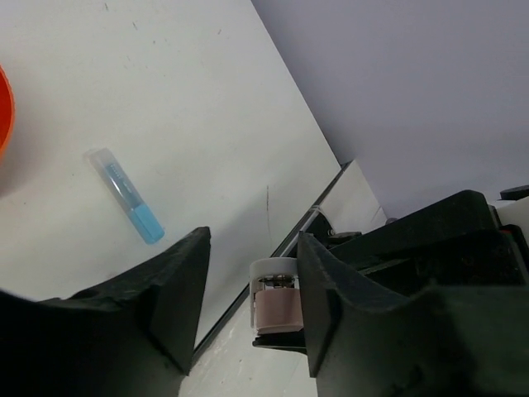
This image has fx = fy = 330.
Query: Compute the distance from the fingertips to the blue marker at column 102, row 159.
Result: Around 0.270 meters.
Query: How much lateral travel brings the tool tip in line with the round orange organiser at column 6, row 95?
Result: Left 0.182 meters.
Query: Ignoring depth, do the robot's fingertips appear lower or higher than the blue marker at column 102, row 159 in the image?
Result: Lower.
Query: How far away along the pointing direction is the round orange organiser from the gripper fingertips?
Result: Around 0.123 meters.
